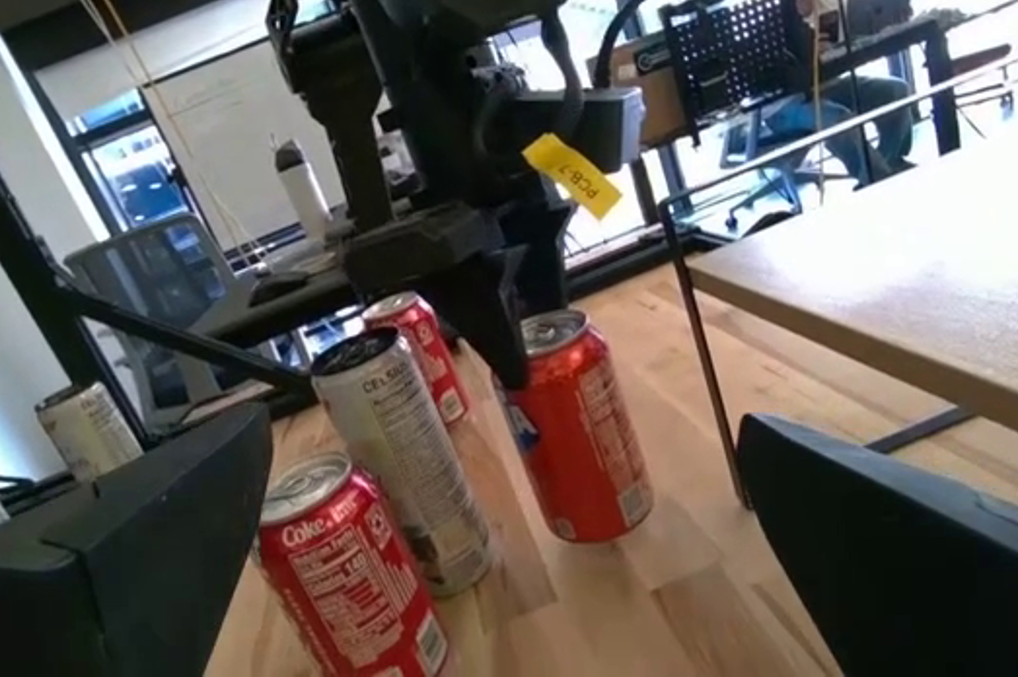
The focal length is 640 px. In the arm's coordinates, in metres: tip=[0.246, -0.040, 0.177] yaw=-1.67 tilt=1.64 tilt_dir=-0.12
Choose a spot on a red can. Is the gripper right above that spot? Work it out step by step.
Red can: at (567, 415)
Where the gripper would land: below the picture
Gap right in the picture ≈ 0.011 m
Gap up in the picture ≈ 0.200 m
Picture right, in the arm's axes = (cos(yaw), sin(yaw)) = (cos(-1.67), sin(-1.67)) = (-0.099, -0.995)
Picture up, in the arm's axes = (-sin(yaw), cos(yaw)) = (0.995, -0.099)
Move = gap right × picture right + gap up × picture up = 0.011 × (-0.099, -0.995) + 0.200 × (0.995, -0.099) = (0.198, -0.031) m
Goal = tip + move = (0.246, -0.040) + (0.198, -0.031) = (0.444, -0.071) m
Length of the move = √(0.198² + (-0.031)²) = 0.200 m
Lined up (within 0.02 m)? 0.200 ≥ 0.02, so no
